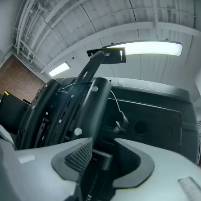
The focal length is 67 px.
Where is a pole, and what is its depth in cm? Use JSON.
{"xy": [93, 109], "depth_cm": 12.5}
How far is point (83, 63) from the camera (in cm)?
166.4
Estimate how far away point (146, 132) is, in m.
0.13
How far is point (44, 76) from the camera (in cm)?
243.5
